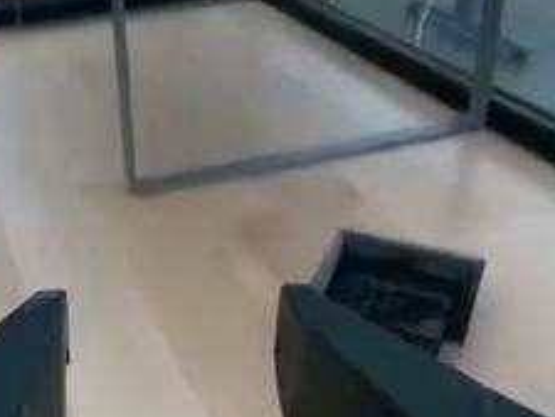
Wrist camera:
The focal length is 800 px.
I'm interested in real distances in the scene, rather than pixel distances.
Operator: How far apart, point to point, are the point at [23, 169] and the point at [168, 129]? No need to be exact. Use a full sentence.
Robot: The point at [168, 129] lies at a distance from the point at [23, 169] of about 99 millimeters.
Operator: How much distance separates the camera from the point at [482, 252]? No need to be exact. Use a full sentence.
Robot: Along the camera's viewing axis, the point at [482, 252] is 409 millimeters out.
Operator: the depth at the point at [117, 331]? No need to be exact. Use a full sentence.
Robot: Seen from the camera, the point at [117, 331] lies at a depth of 335 millimeters.
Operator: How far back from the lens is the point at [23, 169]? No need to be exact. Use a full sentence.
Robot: The point at [23, 169] has a depth from the camera of 456 millimeters.
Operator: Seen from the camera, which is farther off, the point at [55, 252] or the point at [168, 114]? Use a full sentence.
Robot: Between the point at [55, 252] and the point at [168, 114], the more distant from the lens is the point at [168, 114].
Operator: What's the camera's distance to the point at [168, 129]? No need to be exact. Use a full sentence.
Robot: Seen from the camera, the point at [168, 129] lies at a depth of 507 millimeters.
